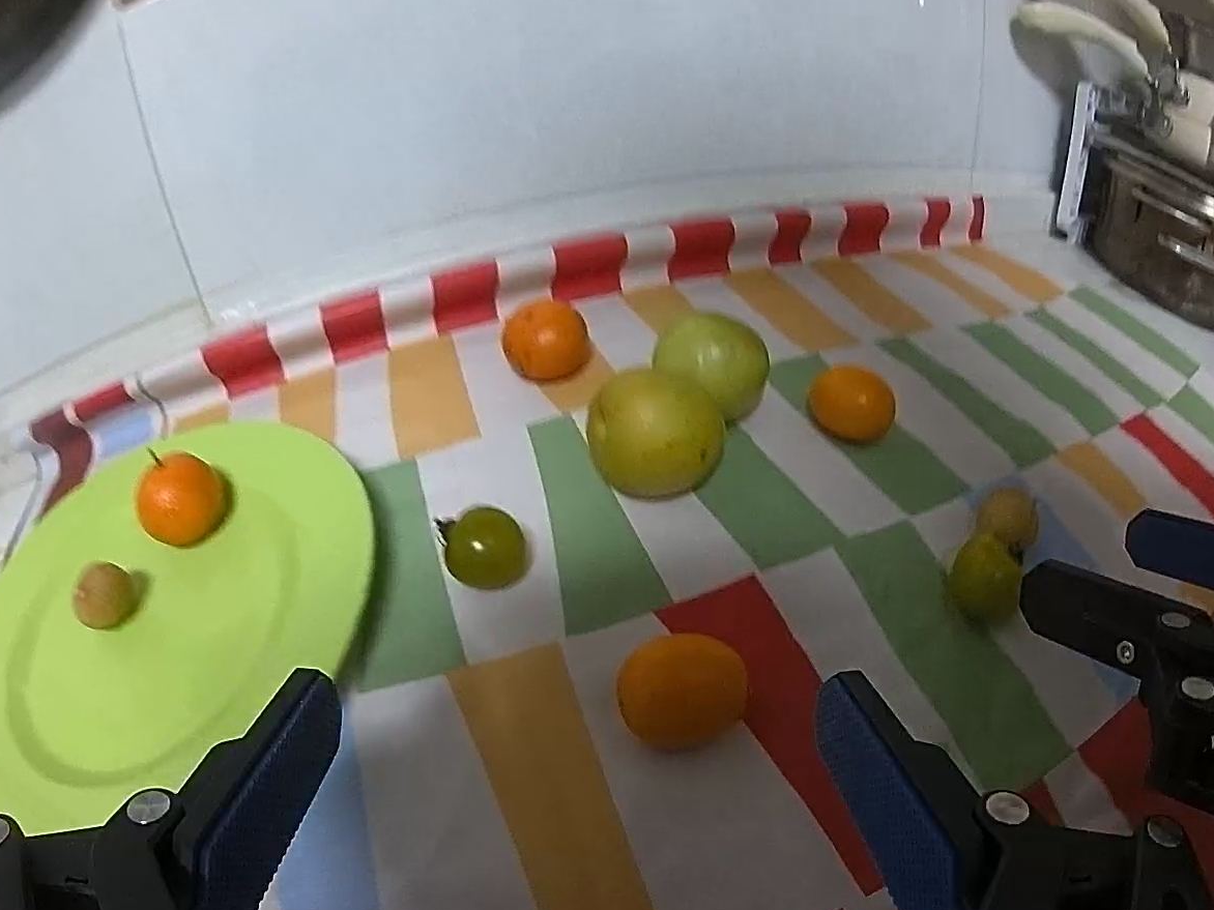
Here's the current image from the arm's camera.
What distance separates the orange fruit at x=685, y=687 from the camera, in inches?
I'd estimate 6 inches.

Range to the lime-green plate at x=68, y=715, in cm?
Looks like 18 centimetres.

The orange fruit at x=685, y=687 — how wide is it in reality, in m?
roughly 0.03 metres

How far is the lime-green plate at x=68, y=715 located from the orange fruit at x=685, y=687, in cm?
Just about 23 centimetres.

